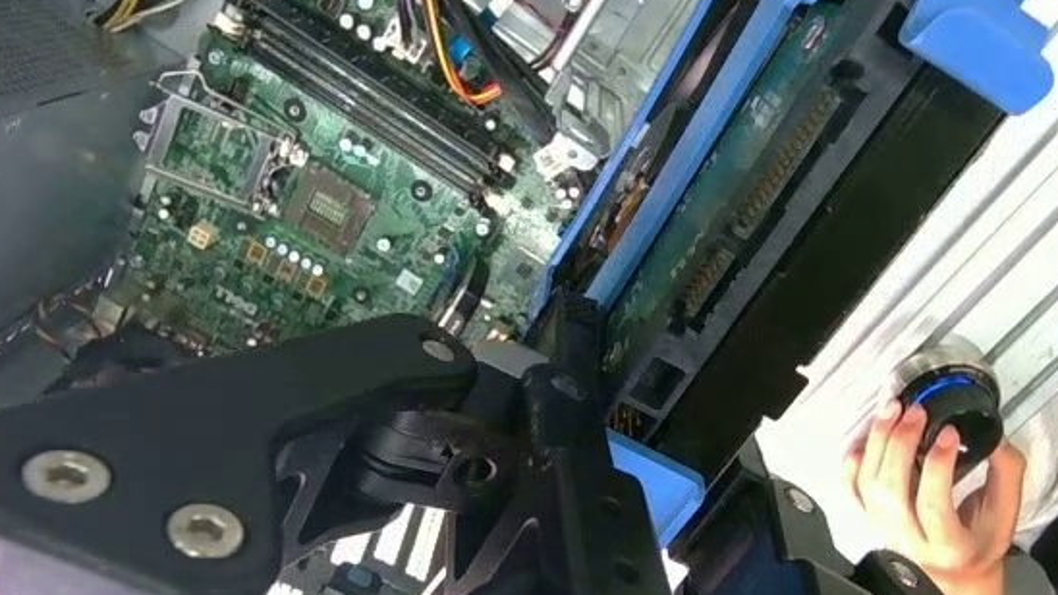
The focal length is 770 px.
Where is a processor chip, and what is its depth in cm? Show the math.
Position in the image: (329, 207)
Endpoints: (296, 190), (363, 228)
Size in the image = √((363 - 296)² + (228 - 190)²) = 77 px
Real size ≈ 4.1 cm
Depth = focal length × real size / size in the image = 770 × 4.1 / 77 = 41.0 cm
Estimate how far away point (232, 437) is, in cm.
7.7
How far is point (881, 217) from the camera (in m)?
0.105
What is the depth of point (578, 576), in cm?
7.7
